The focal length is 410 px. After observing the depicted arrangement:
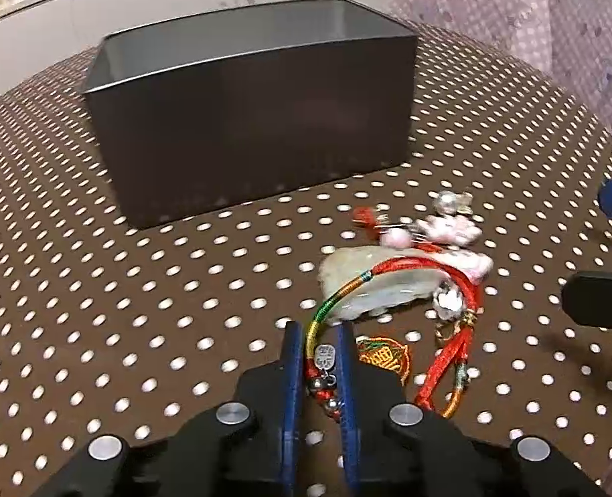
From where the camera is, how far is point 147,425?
11.1 cm

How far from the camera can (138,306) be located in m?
0.142

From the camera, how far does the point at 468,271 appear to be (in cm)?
14.2

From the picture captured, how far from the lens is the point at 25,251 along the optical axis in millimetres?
165

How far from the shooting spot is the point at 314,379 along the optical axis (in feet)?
0.387

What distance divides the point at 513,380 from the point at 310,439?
0.221 ft

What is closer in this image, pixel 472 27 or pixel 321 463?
pixel 321 463

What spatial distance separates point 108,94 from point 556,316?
0.600 feet

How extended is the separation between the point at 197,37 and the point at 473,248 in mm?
181

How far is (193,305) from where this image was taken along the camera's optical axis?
143mm

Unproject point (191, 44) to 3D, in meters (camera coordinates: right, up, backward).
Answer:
(-0.065, 0.114, -0.207)

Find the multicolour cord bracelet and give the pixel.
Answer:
[327,307]

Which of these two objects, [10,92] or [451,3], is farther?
[451,3]

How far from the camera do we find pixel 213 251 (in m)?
0.162

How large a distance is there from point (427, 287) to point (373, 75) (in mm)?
89

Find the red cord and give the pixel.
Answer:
[444, 355]

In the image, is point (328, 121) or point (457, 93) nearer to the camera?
point (328, 121)

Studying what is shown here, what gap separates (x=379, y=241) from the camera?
0.536 feet

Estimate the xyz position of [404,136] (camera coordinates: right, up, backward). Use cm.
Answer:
(4.7, 5.3, -18.9)
